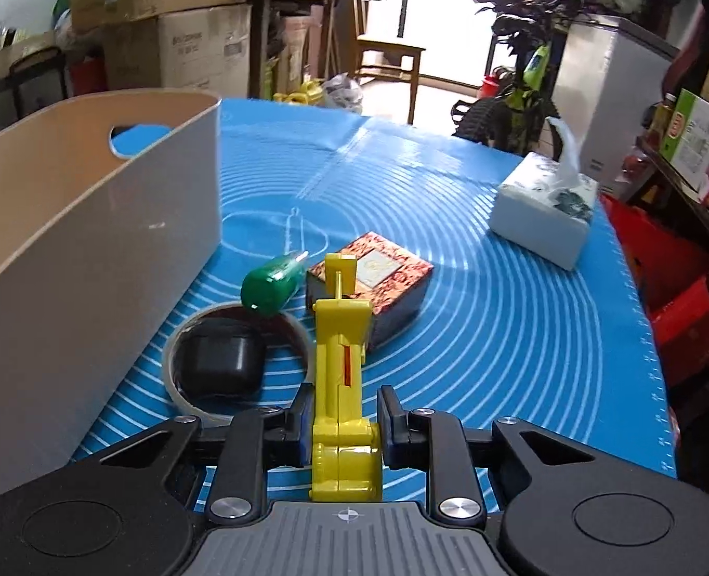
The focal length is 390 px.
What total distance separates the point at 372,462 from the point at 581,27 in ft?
5.991

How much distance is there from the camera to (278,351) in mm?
219

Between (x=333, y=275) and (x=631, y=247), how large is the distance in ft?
3.039

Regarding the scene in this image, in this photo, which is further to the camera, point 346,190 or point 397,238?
point 346,190

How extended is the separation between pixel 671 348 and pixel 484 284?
2.038 ft

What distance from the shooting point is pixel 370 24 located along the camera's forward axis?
199.3 cm

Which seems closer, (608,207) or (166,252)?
(166,252)

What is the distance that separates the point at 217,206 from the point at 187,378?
0.409 feet

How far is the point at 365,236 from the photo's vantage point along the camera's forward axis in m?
0.252

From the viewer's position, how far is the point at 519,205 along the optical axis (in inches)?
12.16

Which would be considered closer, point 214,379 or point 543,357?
point 214,379

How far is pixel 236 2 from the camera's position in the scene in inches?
34.95

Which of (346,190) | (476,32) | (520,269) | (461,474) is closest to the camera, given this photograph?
(461,474)

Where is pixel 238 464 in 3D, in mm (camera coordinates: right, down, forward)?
(-23, 35, 69)

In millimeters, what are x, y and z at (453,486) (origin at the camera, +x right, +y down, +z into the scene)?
(18, 36, 63)

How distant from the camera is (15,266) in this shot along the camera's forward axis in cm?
9.4

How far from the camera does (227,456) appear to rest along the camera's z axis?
0.234 ft

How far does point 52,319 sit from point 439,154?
449mm

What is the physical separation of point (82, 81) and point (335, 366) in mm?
1159

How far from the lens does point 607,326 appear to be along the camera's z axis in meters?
0.266

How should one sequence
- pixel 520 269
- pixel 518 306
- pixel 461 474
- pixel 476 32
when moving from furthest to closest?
pixel 476 32 > pixel 520 269 > pixel 518 306 > pixel 461 474

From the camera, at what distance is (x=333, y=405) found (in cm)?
12.1

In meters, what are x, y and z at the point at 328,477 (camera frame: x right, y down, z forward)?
(-0.008, 0.056, 0.106)
